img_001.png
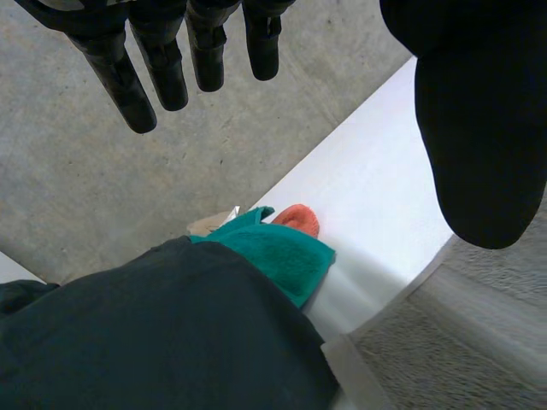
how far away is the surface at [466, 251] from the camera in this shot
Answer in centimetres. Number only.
23.0

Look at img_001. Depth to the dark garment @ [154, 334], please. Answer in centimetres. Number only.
22.1

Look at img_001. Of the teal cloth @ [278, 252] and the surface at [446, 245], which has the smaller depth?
surface at [446, 245]

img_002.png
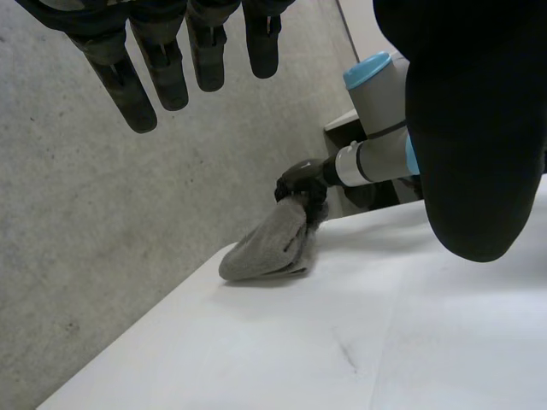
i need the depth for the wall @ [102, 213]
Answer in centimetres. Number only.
69.7

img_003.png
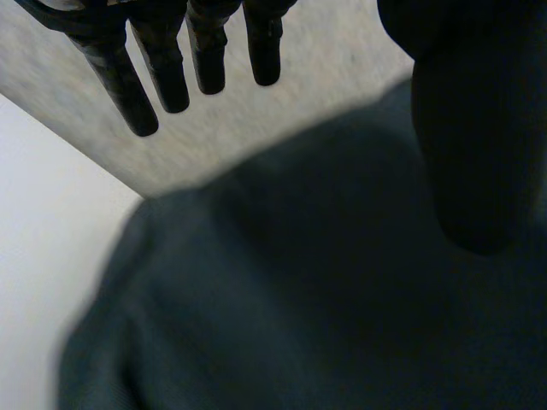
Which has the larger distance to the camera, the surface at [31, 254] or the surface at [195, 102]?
surface at [195, 102]

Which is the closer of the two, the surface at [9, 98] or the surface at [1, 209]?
surface at [1, 209]

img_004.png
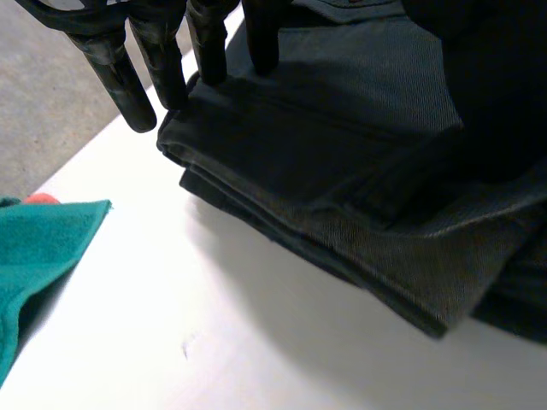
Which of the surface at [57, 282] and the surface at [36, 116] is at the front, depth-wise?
surface at [57, 282]

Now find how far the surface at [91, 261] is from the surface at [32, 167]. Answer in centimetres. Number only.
38.8

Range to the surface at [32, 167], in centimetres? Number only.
52.3

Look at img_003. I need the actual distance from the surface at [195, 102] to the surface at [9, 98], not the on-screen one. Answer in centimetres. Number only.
24.7

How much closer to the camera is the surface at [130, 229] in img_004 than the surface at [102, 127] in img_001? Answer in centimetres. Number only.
29.4

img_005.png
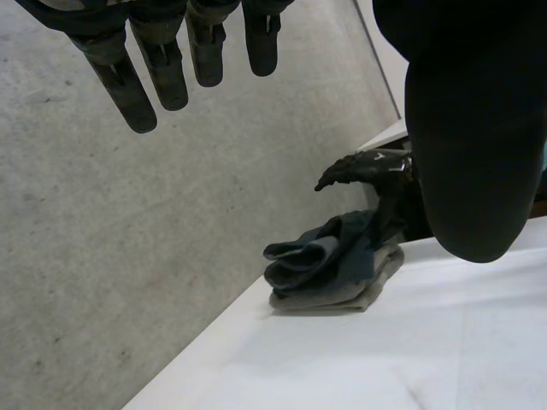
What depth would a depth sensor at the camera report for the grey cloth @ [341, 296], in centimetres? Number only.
54.2

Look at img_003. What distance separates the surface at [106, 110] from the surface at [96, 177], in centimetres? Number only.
9.7

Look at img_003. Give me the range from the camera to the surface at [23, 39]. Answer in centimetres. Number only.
43.6

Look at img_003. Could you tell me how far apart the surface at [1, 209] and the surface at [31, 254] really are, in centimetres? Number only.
6.9

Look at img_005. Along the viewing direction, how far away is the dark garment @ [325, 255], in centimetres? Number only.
53.2

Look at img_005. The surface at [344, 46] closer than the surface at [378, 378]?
nope

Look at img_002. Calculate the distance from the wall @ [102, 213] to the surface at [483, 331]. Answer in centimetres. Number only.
68.3

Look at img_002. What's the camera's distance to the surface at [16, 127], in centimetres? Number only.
60.2

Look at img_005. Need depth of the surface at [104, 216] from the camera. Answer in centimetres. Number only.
65.7

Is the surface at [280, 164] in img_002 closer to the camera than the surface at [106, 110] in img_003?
nope

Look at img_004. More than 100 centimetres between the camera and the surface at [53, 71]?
nope

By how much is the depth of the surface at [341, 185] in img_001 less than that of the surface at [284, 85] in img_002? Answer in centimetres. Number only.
105.4

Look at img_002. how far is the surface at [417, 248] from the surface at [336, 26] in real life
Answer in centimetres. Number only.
225.3

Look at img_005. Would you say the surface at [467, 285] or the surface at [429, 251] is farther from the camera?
surface at [429, 251]

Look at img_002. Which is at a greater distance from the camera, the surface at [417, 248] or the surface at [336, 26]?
surface at [336, 26]

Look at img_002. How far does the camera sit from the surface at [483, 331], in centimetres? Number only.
31.2

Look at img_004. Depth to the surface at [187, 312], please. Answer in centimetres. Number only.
16.6

